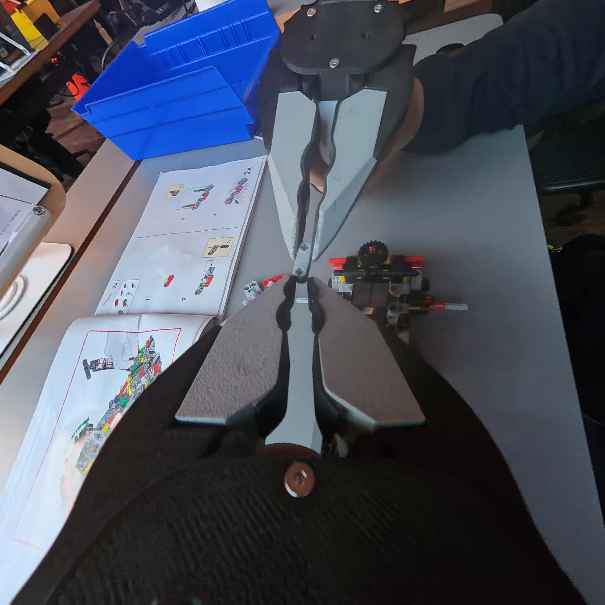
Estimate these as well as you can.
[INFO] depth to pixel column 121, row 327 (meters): 0.282
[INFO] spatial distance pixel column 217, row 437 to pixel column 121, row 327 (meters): 0.285
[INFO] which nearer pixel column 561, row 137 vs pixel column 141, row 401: pixel column 141, row 401
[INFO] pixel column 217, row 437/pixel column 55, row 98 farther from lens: pixel column 55, row 98
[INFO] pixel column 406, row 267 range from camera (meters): 0.178
